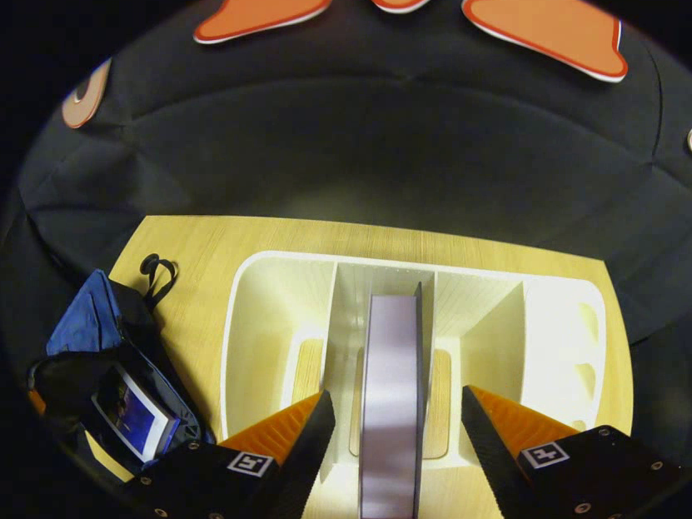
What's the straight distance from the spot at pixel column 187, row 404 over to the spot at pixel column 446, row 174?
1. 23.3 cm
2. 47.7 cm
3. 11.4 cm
2
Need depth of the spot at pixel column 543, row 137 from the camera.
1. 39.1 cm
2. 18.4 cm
2
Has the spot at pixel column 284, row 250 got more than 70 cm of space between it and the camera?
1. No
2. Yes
1
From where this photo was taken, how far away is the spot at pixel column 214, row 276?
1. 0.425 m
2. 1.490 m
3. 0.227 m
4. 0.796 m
1
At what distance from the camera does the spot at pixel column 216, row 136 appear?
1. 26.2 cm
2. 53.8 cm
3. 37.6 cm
1
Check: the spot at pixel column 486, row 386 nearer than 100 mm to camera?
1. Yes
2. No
2
